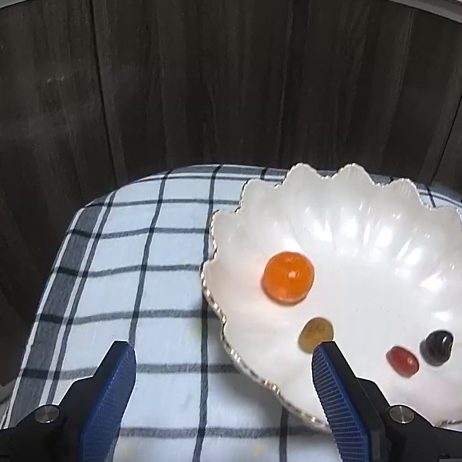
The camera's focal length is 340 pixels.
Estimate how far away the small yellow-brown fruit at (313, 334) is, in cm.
27.0
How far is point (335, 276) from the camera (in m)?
0.326
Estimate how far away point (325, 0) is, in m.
0.517
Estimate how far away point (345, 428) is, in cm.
8.0
